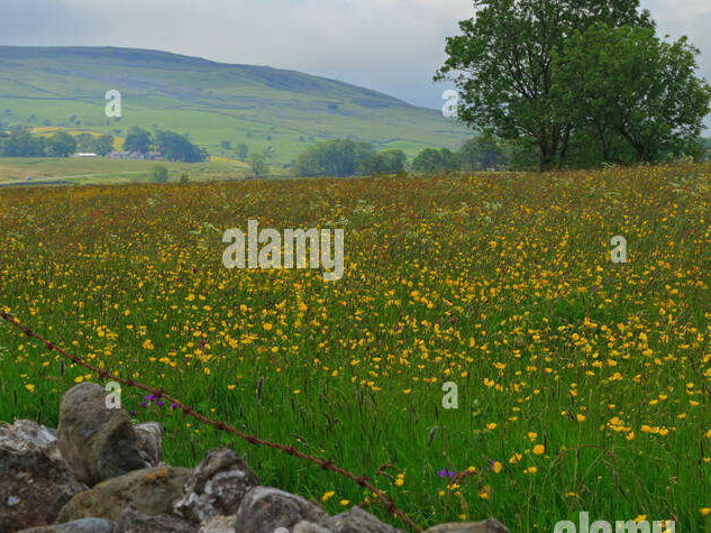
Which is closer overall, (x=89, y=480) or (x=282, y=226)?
(x=89, y=480)

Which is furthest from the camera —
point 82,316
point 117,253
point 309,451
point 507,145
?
point 507,145

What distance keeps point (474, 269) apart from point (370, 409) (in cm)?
626

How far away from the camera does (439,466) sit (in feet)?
16.0

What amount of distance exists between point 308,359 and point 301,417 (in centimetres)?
160

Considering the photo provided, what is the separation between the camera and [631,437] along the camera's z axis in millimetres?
5202

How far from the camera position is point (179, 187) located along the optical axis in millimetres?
34433

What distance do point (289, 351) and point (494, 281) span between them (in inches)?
161

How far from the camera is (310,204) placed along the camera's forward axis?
22133 millimetres

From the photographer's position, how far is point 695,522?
4261mm

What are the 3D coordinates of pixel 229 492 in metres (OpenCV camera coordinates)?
(-0.41, 0.74, 3.07)

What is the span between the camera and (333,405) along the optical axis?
5.84 meters

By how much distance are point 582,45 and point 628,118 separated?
423 centimetres

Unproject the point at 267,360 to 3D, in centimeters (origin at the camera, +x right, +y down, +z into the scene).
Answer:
(-66, 71, 716)

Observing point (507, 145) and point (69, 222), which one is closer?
point (69, 222)

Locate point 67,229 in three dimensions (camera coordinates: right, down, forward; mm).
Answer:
(-5716, -737, 18660)

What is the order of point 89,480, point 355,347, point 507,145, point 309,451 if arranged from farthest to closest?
1. point 507,145
2. point 355,347
3. point 309,451
4. point 89,480

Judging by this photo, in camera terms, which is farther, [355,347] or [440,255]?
[440,255]

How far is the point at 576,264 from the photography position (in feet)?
38.6

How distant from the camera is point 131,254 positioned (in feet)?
46.7

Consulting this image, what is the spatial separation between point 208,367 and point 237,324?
1463 mm

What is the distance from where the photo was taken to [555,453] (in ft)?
16.4

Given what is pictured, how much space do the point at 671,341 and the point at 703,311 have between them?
1.45 m
